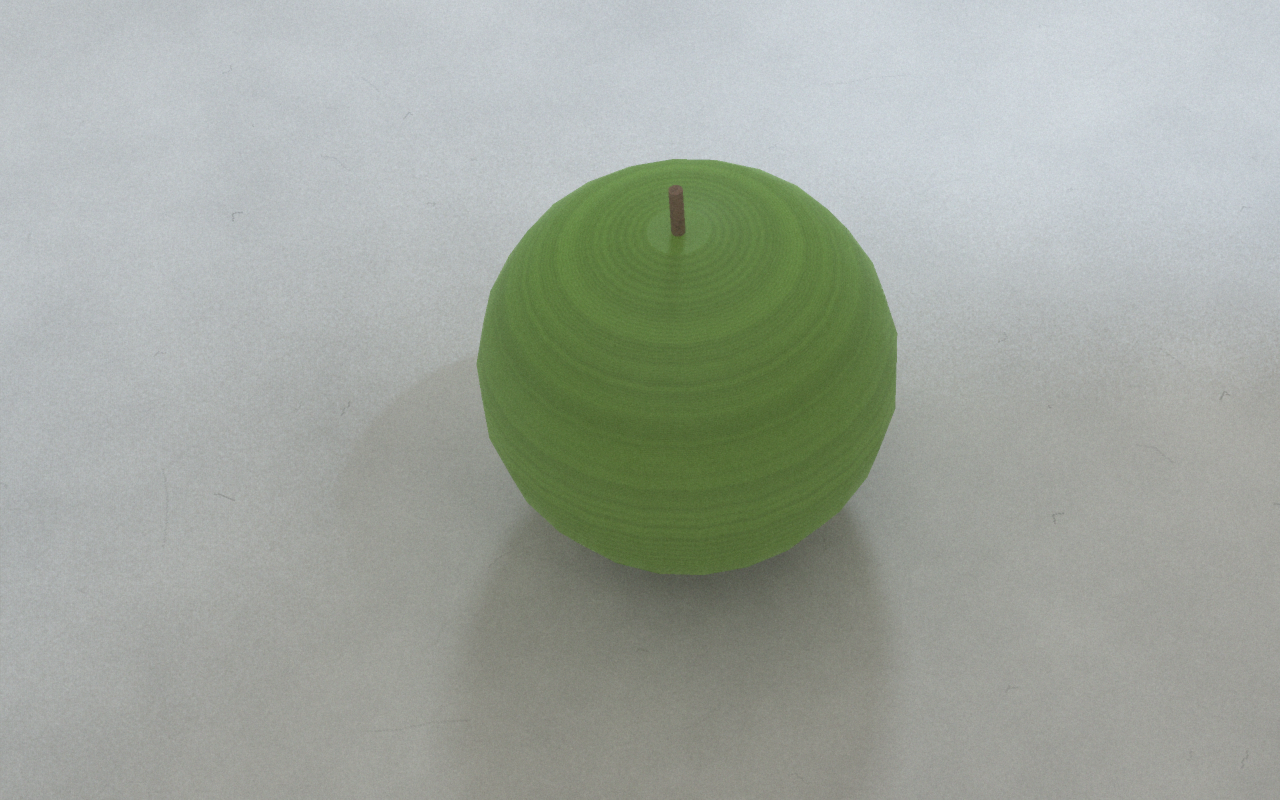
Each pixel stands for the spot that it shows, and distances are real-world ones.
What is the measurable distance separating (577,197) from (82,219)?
0.14 metres

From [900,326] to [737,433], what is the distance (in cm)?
9.6

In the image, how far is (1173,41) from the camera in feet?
1.99

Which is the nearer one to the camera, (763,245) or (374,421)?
(763,245)

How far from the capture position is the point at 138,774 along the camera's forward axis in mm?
497

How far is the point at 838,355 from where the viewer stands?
477 millimetres

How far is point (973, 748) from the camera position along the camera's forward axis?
0.49m

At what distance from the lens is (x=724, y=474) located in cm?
47.3

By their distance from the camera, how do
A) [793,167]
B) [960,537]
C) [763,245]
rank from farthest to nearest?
[793,167] > [960,537] > [763,245]

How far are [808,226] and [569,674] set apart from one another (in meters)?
0.09

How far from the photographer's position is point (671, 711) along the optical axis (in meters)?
0.50

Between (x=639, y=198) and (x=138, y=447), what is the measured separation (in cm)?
12.5

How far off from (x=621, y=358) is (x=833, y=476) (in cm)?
4.5

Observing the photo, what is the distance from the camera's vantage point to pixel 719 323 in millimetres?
469

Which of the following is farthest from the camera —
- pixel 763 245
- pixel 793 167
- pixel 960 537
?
pixel 793 167

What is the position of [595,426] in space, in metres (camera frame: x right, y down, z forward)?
(-0.008, 0.005, 0.473)

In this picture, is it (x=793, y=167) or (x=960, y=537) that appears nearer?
(x=960, y=537)

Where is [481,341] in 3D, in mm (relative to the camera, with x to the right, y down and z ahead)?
(-29, -11, 498)

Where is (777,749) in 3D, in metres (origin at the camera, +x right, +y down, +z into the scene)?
(0.025, 0.063, 0.492)

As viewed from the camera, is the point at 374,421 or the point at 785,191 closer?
the point at 785,191

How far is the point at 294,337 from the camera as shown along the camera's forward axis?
1.851 ft

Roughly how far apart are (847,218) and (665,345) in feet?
0.39

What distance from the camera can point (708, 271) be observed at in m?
0.47
